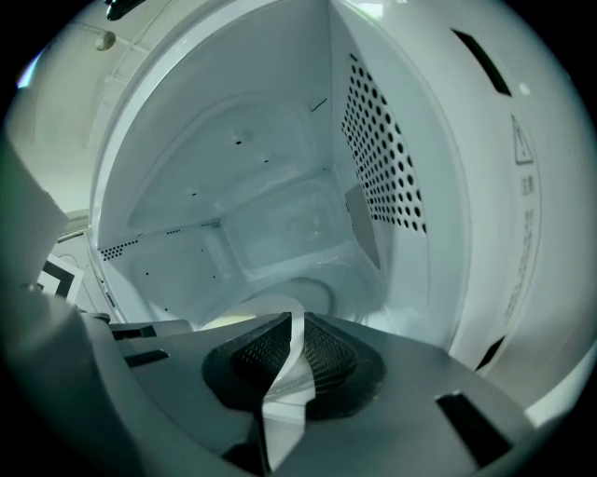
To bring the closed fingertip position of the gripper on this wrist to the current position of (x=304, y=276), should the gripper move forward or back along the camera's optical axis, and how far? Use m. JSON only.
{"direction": "forward", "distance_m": 0.158}

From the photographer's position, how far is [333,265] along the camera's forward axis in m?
0.261

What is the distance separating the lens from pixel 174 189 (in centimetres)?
13.4

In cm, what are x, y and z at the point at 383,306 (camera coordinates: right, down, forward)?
(7.8, 6.0, 11.1)

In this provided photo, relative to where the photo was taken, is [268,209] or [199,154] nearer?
[199,154]

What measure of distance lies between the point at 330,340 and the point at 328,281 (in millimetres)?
149

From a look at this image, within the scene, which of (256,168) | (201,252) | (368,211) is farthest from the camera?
(201,252)

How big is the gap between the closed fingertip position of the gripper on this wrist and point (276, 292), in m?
0.143

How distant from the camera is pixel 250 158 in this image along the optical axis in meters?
0.156

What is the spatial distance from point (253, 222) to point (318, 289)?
20.5cm

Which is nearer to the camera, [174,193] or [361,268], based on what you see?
[174,193]

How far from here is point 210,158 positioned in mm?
121

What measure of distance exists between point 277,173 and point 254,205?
4.21 inches

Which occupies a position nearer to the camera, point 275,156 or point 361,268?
point 275,156

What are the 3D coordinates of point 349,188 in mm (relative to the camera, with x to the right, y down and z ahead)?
(52, -54, 136)

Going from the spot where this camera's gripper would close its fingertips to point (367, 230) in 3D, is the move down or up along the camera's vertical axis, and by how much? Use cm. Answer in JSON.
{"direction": "up", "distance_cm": 6.2}

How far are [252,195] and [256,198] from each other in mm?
18

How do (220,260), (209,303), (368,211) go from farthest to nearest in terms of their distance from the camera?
1. (220,260)
2. (209,303)
3. (368,211)

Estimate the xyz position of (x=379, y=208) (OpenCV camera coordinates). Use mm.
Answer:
(44, -18, 71)

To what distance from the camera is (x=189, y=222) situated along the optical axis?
22.8 centimetres

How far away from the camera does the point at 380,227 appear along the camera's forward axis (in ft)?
0.255

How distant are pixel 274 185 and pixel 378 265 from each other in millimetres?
223

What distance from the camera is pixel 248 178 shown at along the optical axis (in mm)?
207

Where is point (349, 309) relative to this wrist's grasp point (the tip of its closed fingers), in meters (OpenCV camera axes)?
(0.062, 0.022, 0.035)

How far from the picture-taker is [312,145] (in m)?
0.148

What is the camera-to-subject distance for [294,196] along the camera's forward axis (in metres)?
0.276
